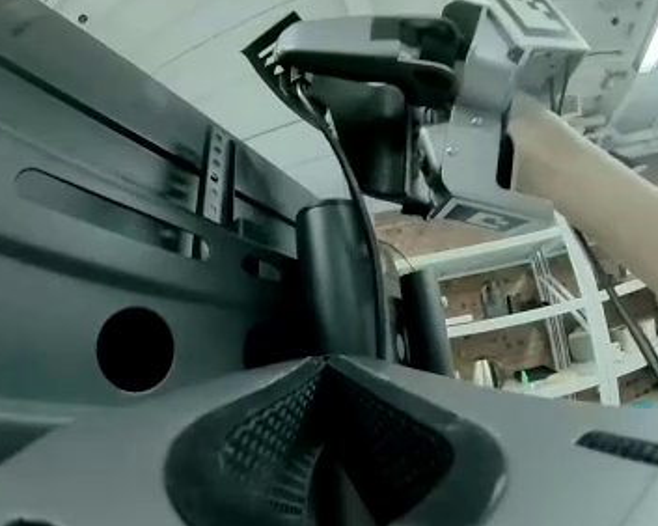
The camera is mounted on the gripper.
Comparing how far the surface at (194, 114) and the surface at (323, 148) are from the camera, the nearer is the surface at (194, 114).
From where the picture was taken, the surface at (122, 196) is about nine centimetres away.
From the camera's viewpoint, the farther of the surface at (517, 241) and the surface at (474, 181) is the surface at (517, 241).
The range from the camera to the surface at (185, 8) is ninety-six centimetres.
From where the picture was taken, the surface at (243, 12) is about one hundred four centimetres away.
